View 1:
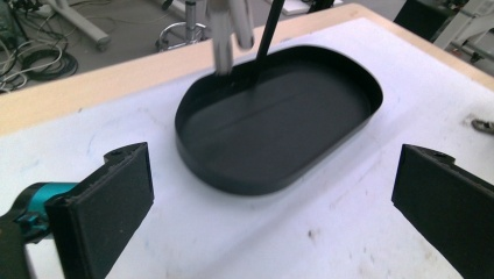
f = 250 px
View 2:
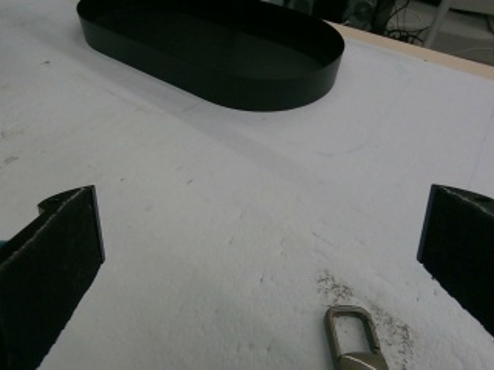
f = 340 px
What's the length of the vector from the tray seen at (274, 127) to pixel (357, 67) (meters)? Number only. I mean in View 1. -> 0.179
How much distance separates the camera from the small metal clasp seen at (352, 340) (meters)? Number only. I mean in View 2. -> 0.154
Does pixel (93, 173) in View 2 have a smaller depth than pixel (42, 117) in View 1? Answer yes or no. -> yes
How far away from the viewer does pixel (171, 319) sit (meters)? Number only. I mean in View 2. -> 0.154
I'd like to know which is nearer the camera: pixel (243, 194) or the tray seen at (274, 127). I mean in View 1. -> pixel (243, 194)
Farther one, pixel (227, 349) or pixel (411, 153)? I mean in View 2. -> pixel (411, 153)
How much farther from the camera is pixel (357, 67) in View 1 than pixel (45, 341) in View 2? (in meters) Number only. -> 0.316
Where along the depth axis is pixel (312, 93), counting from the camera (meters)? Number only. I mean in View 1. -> 0.360
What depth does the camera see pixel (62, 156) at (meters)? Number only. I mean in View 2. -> 0.225
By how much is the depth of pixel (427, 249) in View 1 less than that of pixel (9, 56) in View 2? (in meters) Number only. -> 0.082
